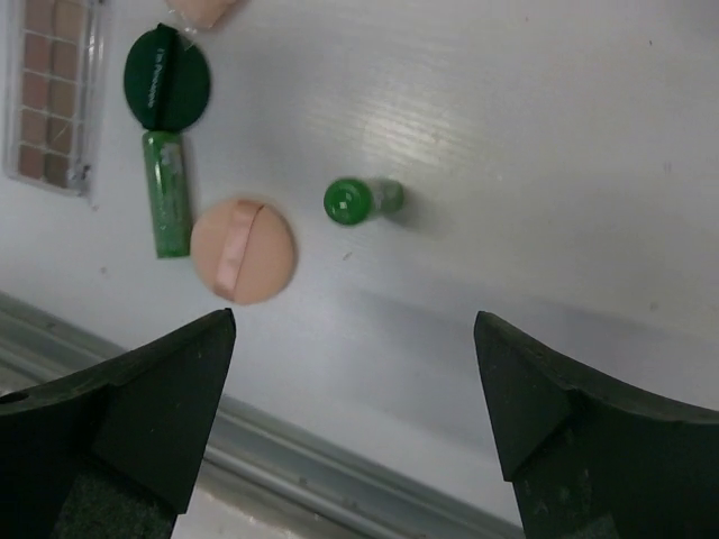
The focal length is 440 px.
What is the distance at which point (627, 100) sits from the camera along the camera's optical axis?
0.187 m

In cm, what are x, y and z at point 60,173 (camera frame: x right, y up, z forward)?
(-18.7, 5.6, 26.3)

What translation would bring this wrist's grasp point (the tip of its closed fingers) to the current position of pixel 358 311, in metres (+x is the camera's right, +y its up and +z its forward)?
(0.000, -0.005, 0.086)

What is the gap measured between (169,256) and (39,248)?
0.361 feet

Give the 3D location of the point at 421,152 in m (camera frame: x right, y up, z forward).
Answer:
(0.025, 0.055, 0.212)

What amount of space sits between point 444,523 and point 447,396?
82 mm

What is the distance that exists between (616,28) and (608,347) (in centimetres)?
14.1

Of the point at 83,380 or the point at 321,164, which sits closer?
the point at 83,380

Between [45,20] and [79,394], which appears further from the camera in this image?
[45,20]

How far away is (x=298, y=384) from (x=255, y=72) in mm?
171

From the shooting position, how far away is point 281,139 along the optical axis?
0.229 m

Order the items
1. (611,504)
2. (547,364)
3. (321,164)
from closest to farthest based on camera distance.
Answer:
(611,504) < (547,364) < (321,164)

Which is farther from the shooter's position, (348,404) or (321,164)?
(348,404)

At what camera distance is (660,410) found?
2.67 inches

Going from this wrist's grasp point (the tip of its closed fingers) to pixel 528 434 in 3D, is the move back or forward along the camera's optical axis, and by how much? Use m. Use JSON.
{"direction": "back", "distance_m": 0.049}

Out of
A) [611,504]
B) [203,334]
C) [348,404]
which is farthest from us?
[348,404]

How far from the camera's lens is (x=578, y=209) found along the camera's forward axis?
0.654ft

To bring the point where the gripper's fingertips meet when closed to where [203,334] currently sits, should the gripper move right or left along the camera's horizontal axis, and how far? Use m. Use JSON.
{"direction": "left", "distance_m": 0.041}

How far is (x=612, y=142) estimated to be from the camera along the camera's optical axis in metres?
0.191

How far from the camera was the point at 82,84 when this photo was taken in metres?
0.250

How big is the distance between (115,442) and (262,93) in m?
0.190

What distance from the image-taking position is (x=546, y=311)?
211 mm

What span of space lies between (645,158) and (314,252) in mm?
161

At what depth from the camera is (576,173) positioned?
0.646ft

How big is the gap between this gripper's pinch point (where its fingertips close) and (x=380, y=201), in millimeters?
49

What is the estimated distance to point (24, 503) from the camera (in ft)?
0.208

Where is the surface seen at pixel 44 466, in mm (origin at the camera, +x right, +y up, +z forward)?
(-48, -30, 64)
